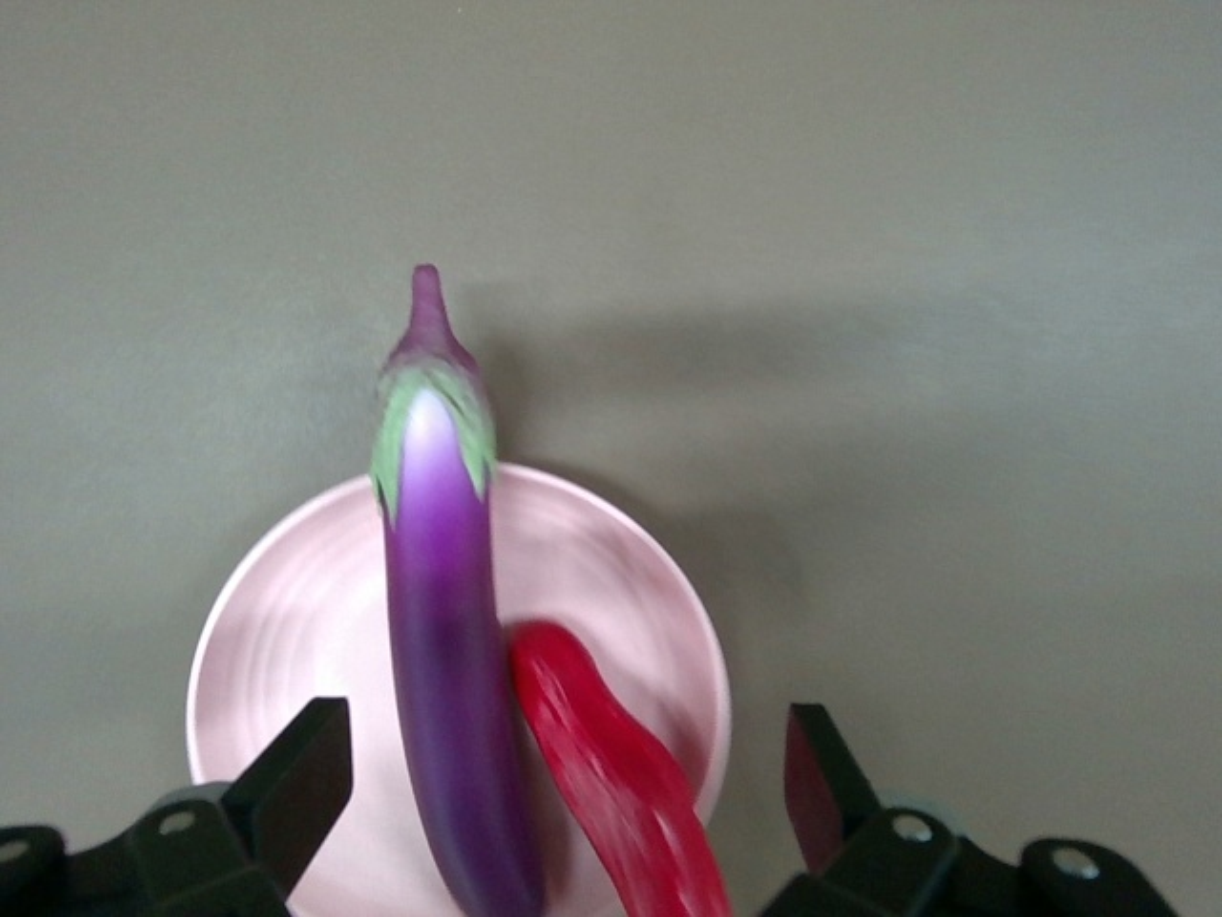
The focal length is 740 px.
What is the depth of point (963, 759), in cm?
32.5
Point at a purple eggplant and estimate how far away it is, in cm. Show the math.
Pixel: (434, 449)
Endpoints: (389, 601), (493, 589)
Apparent size = √((493 − 389)² + (601 − 589)²) = 105 px
Physical size ≈ 3.3 cm
Depth = focal length × physical size ÷ apparent size = 740 × 3.3 ÷ 105 = 23.3 cm
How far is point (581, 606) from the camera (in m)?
0.298
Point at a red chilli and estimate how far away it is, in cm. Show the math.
Pixel: (625, 788)
Endpoints: (568, 801), (664, 747)
Apparent size = √((664 − 568)² + (801 − 747)²) = 110 px
Physical size ≈ 3.9 cm
Depth = focal length × physical size ÷ apparent size = 740 × 3.9 ÷ 110 = 26.2 cm
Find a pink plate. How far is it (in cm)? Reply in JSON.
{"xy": [294, 631], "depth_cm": 28.7}
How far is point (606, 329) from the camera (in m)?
0.295
